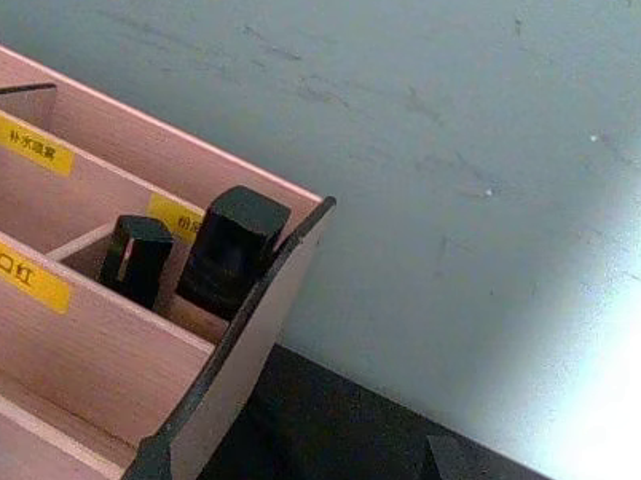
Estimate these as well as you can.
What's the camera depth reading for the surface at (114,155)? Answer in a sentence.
The distance from the camera to the surface at (114,155) is 0.335m.
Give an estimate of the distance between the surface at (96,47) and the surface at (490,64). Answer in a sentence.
A string stretched from the surface at (96,47) to the surface at (490,64) would measure 0.250m.
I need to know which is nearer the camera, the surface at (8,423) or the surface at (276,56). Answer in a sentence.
Between the surface at (8,423) and the surface at (276,56), the one more in the foreground is the surface at (8,423).
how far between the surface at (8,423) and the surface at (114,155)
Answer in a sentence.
The 3D distance between the surface at (8,423) and the surface at (114,155) comes to 0.185m.
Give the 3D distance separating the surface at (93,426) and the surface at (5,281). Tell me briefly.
Straight-line distance, the surface at (93,426) to the surface at (5,281): 0.069m.
